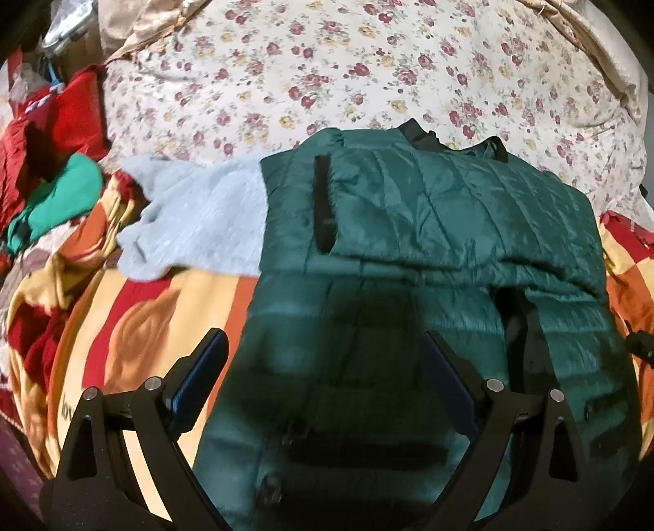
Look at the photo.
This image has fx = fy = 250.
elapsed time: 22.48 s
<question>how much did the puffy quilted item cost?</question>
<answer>i can't tell its price from the photo.</answer>
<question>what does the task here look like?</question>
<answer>folding or sorting clothes</answer>
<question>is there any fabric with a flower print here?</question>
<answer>yes, there's a pale fabric with small flowers near the top.</answer>
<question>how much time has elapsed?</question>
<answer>22.48 s</answer>
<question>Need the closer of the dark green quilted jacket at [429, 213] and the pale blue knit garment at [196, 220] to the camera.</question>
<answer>the dark green quilted jacket</answer>
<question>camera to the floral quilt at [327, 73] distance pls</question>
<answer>roughly 12.4 inches</answer>
